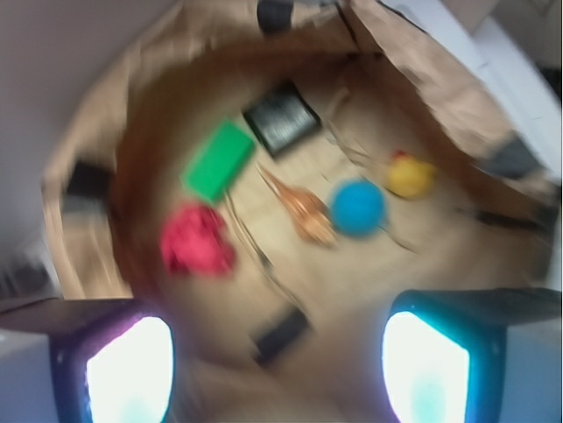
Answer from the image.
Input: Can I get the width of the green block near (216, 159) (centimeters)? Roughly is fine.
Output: I'd say 4 centimeters.
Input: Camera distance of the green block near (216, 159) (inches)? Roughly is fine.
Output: 9 inches or so.
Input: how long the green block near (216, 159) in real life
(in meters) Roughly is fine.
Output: Probably 0.06 meters.
